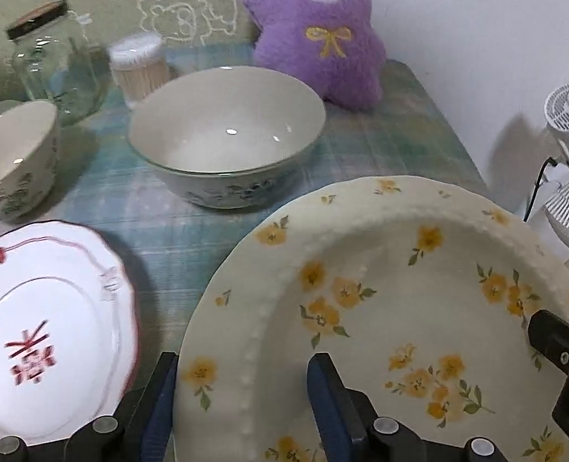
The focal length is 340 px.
What's the range from the camera to the medium bowl at (0, 162)?
The medium bowl at (0, 162) sits about 9.1 in away.
From the camera, how far is point (295, 430)?
Around 4.1 in.
What is the distance between the camera and the large bowl at (226, 145)?
The camera is 9.7 in from the large bowl at (226, 145).
Camera distance of the checked tablecloth at (151, 229)?
9.1 in from the camera.
At what distance from the camera does the purple plush at (317, 25) appear?
I'd estimate 10.9 in.
How far would I have to move to get from the checked tablecloth at (151, 229) to the large bowl at (226, 145) in a straight line?
That's roughly 3.3 in.
